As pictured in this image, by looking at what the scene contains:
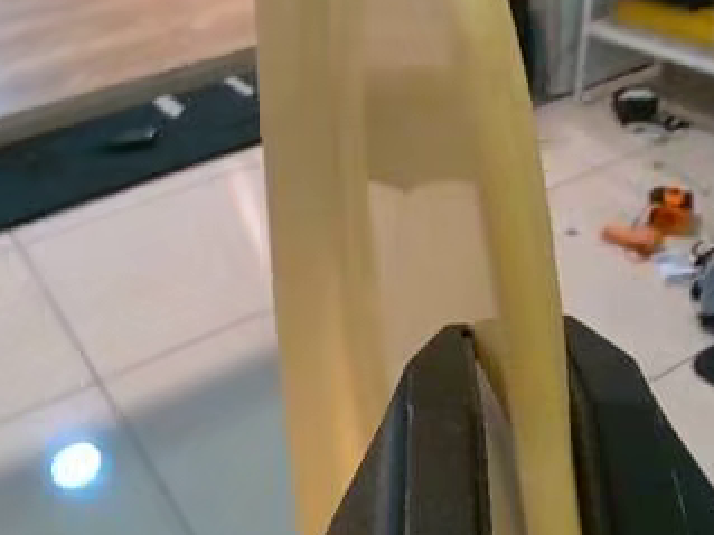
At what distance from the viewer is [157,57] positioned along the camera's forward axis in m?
0.64

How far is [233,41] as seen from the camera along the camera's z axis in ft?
2.14

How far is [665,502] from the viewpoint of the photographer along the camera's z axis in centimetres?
7.2

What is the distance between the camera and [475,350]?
91mm

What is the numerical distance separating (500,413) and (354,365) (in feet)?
0.33

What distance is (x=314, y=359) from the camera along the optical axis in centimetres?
20.3

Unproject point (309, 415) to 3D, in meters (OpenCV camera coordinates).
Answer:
(-0.011, 0.033, 0.210)

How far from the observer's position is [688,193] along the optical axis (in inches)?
63.42

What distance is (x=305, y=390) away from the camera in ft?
0.69

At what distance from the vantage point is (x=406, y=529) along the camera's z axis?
7.1 cm

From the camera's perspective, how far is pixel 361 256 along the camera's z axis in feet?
0.55

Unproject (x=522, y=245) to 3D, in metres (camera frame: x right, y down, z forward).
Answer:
(0.014, -0.002, 0.073)

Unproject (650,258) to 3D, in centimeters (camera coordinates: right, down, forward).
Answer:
(50.4, -1.7, 153.5)
